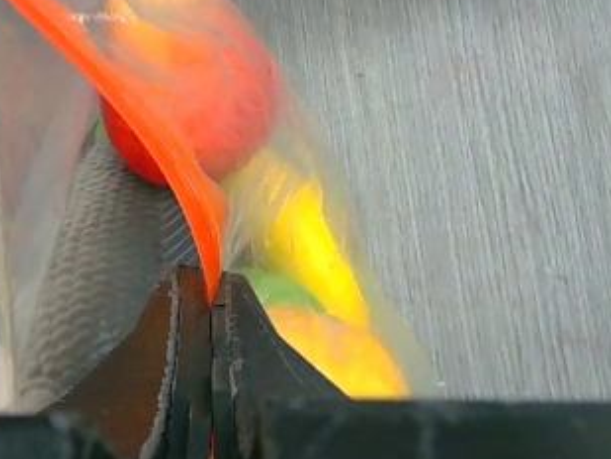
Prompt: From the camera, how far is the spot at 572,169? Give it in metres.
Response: Close to 0.365 m.

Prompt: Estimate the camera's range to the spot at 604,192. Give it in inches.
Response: I'd say 14.3 in.

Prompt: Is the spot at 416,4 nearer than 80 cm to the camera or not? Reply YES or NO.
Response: YES

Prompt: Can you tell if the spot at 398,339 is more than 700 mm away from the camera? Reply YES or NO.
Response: NO

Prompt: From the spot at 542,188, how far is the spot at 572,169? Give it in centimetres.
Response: Somewhere around 1.6 cm.

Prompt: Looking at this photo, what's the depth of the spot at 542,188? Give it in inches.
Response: Estimated at 14.3 in.

